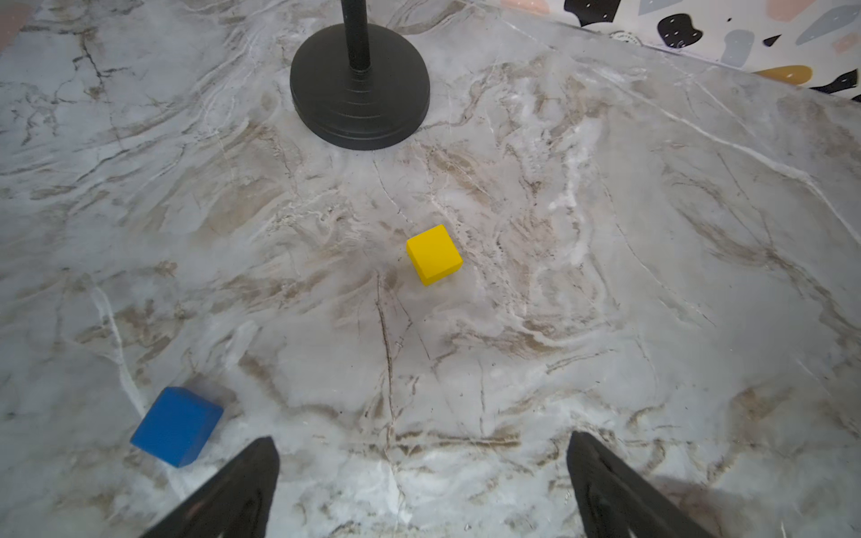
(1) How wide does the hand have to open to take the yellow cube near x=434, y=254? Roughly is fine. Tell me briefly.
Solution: Something like 3 centimetres.
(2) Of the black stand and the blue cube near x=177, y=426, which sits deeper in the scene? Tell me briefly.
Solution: That would be the black stand.
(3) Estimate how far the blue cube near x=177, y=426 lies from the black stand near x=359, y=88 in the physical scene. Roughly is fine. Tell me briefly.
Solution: Just about 24 centimetres.
